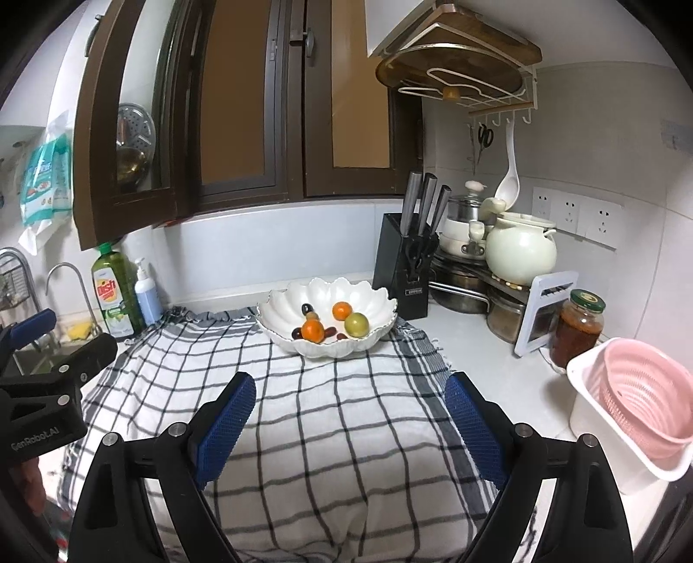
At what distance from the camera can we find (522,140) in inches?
19.47

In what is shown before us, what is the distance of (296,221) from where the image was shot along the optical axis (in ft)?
2.09

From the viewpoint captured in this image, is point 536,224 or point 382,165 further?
point 382,165

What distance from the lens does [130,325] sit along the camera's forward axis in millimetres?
498

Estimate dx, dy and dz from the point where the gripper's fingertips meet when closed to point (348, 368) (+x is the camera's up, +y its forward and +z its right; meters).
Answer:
(-0.086, 0.327, -0.004)

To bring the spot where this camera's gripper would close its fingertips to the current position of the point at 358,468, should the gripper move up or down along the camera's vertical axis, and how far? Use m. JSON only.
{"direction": "down", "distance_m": 0.167}

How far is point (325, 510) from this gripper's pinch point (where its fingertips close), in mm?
214

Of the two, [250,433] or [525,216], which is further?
[525,216]

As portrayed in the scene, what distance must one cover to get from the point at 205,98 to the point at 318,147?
16.11 inches

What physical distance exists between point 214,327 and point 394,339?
0.42m

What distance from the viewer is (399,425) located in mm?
336

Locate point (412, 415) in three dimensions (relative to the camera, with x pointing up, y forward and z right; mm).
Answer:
(-168, 351, 90)

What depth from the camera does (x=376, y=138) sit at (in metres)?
0.68

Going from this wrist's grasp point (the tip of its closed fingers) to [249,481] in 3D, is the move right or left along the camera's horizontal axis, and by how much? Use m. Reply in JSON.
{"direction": "left", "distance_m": 0.122}

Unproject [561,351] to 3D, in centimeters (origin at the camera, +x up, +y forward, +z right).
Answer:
(-10.2, 39.3, 41.0)

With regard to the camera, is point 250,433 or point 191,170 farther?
point 191,170

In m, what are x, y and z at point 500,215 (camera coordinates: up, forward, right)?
(0.160, 0.440, 0.290)

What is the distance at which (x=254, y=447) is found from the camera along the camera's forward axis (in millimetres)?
297

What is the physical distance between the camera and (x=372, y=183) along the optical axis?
28.07 inches

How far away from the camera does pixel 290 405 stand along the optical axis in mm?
373

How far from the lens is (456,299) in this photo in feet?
2.06

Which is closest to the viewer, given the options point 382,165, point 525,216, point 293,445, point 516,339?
point 293,445

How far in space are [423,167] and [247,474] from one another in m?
0.85

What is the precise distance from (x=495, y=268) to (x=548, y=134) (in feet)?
1.26

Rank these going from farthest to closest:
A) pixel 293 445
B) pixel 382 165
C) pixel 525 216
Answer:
pixel 382 165 > pixel 525 216 > pixel 293 445

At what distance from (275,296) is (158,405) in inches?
13.75

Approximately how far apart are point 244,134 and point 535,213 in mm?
827
